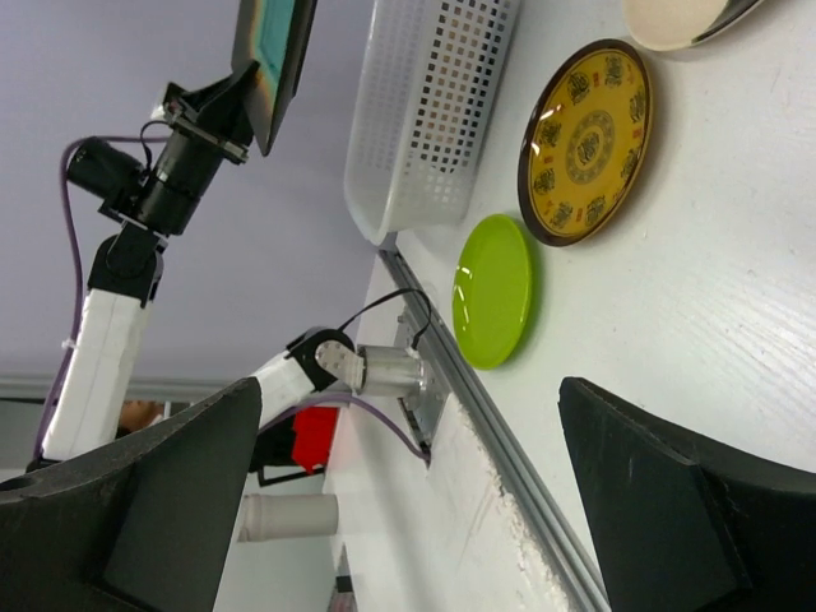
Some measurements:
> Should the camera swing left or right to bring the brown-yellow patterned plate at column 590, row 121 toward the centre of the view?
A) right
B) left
A)
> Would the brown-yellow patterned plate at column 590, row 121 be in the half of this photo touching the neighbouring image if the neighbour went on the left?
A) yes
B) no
B)
